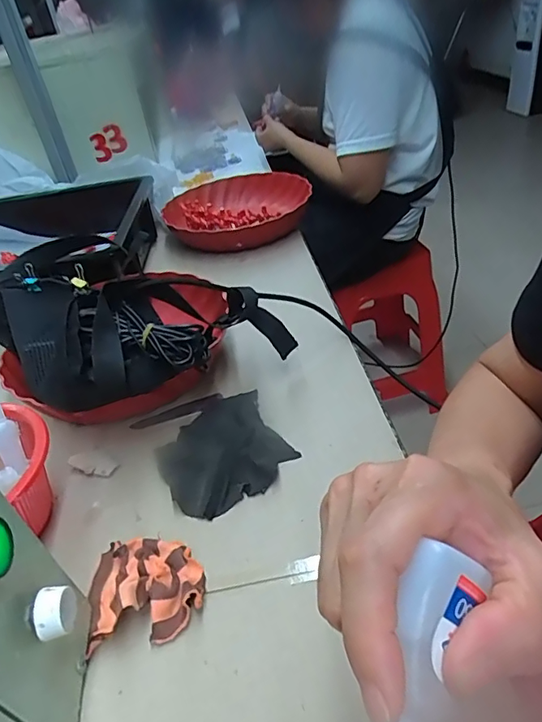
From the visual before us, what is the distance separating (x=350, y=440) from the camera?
1.434 feet

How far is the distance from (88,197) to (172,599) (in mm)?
750

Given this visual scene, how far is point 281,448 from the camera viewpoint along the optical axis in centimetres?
42.5

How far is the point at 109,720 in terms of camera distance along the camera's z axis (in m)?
0.29

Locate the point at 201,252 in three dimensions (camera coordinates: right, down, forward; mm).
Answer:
(-111, -173, 797)

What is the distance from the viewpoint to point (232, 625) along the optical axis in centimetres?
32.4

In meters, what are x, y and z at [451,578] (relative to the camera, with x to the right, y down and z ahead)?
(0.056, 0.068, 0.156)

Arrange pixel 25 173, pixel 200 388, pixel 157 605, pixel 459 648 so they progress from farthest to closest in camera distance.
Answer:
pixel 25 173 > pixel 200 388 > pixel 157 605 > pixel 459 648

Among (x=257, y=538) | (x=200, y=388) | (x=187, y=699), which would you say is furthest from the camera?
(x=200, y=388)

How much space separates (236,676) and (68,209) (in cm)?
82.4

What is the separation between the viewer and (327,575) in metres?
0.19

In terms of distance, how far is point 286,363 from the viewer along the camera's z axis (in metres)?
0.52

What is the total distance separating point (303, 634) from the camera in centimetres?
31.3

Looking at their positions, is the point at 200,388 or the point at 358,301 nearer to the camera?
the point at 200,388

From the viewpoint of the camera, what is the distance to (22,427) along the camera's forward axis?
42.0cm

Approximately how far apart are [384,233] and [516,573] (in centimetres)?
94.5

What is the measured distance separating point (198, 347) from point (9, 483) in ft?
0.58

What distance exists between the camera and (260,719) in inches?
11.09

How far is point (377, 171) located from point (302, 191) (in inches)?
7.78

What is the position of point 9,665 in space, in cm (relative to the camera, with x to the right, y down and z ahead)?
(-12.7, 14.8, 24.3)

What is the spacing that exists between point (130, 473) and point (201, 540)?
9.9cm

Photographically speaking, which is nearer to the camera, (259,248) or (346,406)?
(346,406)

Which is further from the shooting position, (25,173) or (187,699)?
(25,173)
